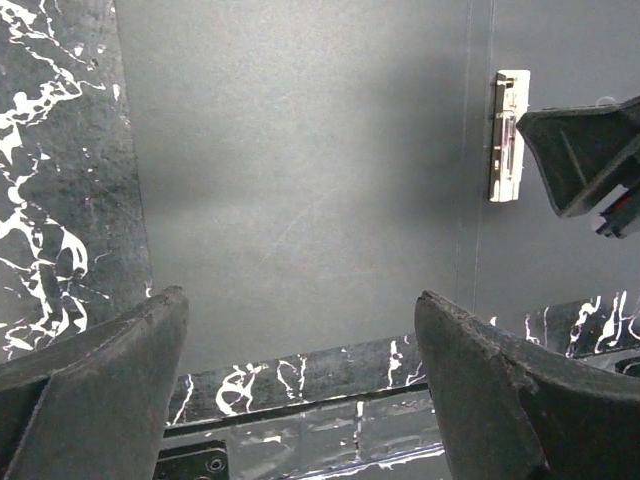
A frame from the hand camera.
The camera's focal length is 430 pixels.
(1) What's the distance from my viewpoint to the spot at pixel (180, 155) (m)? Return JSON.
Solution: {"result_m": 0.270}
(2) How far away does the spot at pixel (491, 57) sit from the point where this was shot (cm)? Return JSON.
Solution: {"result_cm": 32.4}
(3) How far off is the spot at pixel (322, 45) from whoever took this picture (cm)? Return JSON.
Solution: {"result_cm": 28.2}
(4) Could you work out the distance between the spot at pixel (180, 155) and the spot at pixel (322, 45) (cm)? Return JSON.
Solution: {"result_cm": 11.6}
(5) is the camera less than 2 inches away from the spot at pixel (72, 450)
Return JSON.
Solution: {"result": false}
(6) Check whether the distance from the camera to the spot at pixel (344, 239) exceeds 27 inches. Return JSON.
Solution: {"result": false}
